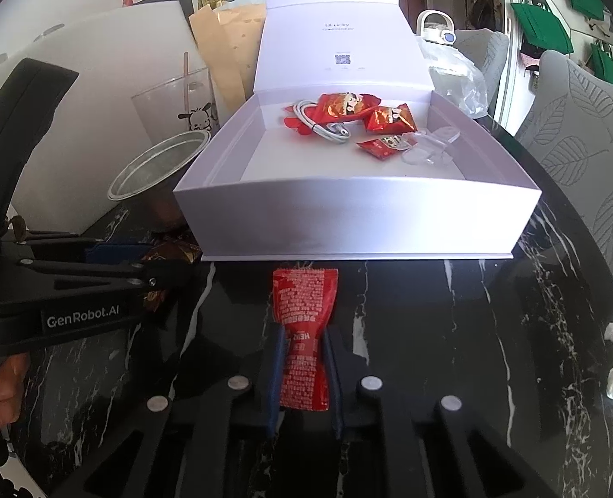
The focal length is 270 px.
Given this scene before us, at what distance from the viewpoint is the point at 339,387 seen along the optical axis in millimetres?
75

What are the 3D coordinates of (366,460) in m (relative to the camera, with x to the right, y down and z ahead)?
(0.027, 0.091, 0.086)

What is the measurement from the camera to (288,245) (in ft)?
0.52

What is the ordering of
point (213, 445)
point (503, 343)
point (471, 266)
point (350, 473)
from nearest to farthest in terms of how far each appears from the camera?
1. point (213, 445)
2. point (350, 473)
3. point (503, 343)
4. point (471, 266)

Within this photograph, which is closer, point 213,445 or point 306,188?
point 213,445

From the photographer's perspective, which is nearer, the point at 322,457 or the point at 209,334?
the point at 322,457

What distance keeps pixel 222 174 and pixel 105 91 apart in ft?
0.67

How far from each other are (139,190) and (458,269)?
0.699 ft

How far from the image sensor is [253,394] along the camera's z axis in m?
0.07

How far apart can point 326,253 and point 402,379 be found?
0.09m

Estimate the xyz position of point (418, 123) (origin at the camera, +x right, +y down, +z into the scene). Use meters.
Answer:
(0.144, -0.162, 0.291)

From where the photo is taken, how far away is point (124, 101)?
0.22 meters

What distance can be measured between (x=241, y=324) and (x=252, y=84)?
0.38 metres

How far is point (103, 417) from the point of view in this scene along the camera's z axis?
0.324 feet

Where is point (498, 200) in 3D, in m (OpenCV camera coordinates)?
(0.108, -0.029, 0.120)

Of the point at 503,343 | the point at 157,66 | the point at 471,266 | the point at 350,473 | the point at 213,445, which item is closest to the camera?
the point at 213,445

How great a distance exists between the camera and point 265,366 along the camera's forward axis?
82mm

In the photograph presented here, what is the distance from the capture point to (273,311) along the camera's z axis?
0.13 meters

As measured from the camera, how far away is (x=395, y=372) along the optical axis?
0.372ft

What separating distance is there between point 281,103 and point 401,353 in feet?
0.98

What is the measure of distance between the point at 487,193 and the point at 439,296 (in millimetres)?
65

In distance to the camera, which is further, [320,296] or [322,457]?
[320,296]

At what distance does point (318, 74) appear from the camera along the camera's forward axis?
0.27m
